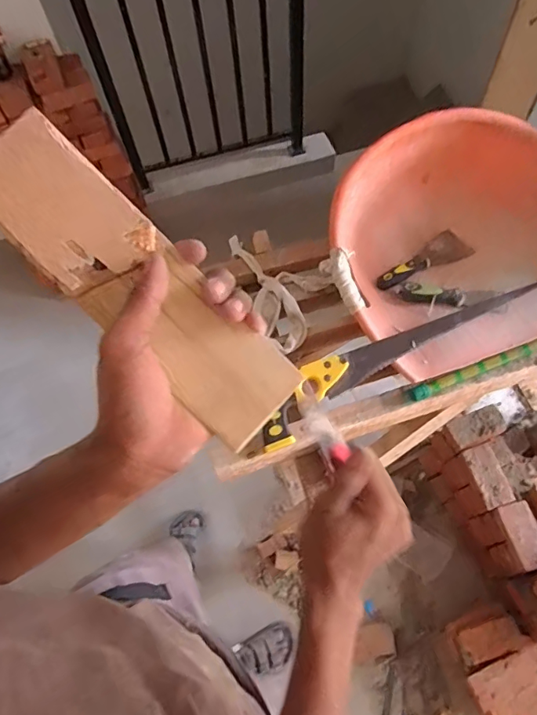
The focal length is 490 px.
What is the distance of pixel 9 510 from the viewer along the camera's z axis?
0.337 m

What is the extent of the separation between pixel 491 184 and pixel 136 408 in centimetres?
82.3

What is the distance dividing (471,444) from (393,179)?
0.722 meters

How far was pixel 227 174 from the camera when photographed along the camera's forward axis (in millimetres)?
2089

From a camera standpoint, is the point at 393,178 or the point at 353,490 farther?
the point at 393,178

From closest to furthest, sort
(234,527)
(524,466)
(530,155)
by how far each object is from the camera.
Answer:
(530,155)
(524,466)
(234,527)

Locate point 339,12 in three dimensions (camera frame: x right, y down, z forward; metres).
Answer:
(0.251, -1.181, 1.764)

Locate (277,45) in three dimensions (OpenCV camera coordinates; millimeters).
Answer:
(38, -1077, 1789)

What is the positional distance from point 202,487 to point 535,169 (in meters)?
1.198

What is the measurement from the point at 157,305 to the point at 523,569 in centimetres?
117.2

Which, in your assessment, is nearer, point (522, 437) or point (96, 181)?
point (96, 181)

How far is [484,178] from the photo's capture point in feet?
2.832

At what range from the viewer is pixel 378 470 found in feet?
1.167

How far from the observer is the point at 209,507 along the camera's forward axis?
1.488 m

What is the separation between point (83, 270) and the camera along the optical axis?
30.8 cm

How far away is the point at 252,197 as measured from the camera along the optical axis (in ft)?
6.996

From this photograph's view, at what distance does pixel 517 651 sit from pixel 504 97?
126.1cm

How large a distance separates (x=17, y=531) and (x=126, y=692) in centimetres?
15.7

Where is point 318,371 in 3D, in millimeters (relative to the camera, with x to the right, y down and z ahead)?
(77, 23, 730)

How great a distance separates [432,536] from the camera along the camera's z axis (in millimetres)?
1378

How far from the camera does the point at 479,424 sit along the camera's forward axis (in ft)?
4.137

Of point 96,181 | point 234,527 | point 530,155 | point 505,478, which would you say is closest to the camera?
point 96,181

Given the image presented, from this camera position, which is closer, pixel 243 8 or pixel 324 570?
pixel 324 570
